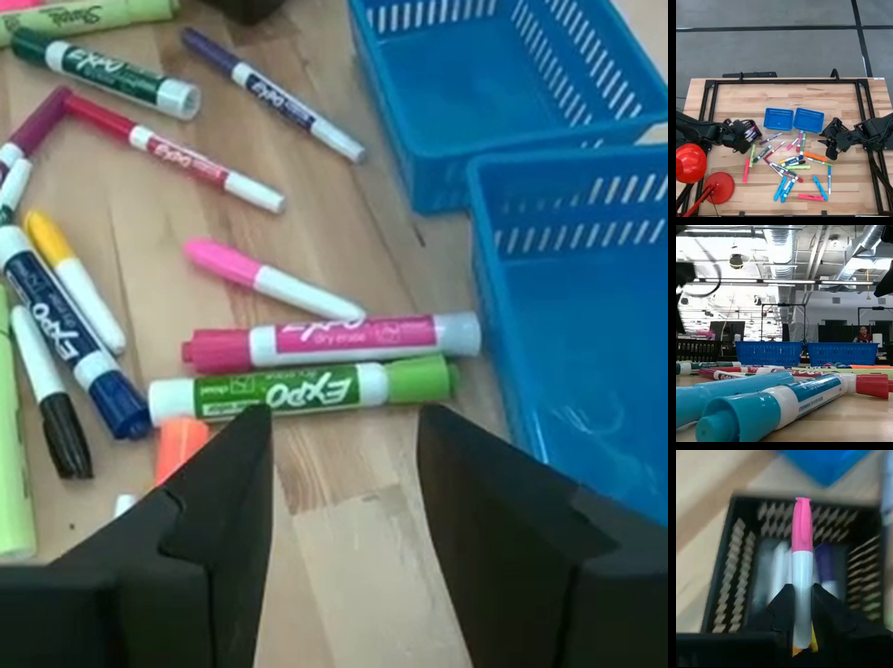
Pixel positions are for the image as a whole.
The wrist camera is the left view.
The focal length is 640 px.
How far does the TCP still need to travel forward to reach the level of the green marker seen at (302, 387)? 12.8 cm
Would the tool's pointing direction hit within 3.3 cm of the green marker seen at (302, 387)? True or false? False
